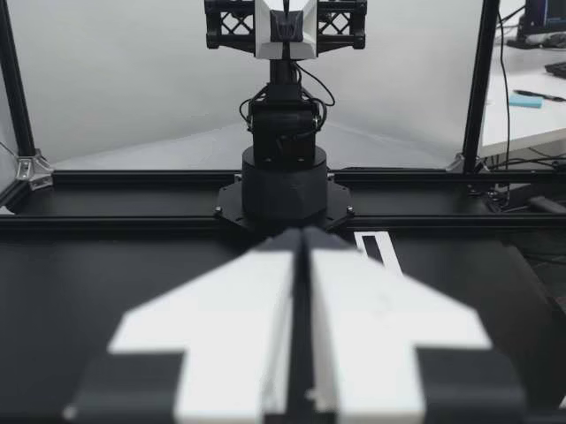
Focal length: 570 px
Quick one: depth of the spot at column 526, row 334? Give it in inches.
The spot at column 526, row 334 lies at roughly 22.4 in from the camera.
I need to know if the spot at column 223, row 164 is closer than 16 in to the camera.
No.
i need the depth for the spot at column 94, row 53
Give it in inches.
The spot at column 94, row 53 is at a depth of 36.8 in.
Estimate how far the spot at column 94, row 53 lies from the spot at column 35, row 260 in the physical scene. Give it in inches.
The distance separating the spot at column 35, row 260 and the spot at column 94, row 53 is roughly 15.9 in.
Could you figure out which of the spot at column 86, row 347 and the spot at column 345, row 94 is farther away?
Between the spot at column 345, row 94 and the spot at column 86, row 347, the one that lies farther from the camera is the spot at column 345, row 94.
How far is the spot at column 521, row 309 from me, looking through this camera? Give it in inches.
From the lens, the spot at column 521, row 309 is about 23.8 in away.
I'd like to know the distance between the spot at column 86, row 347 and the spot at column 223, row 164. Give it in inches.
The spot at column 223, row 164 lies at a distance from the spot at column 86, row 347 of about 18.9 in.
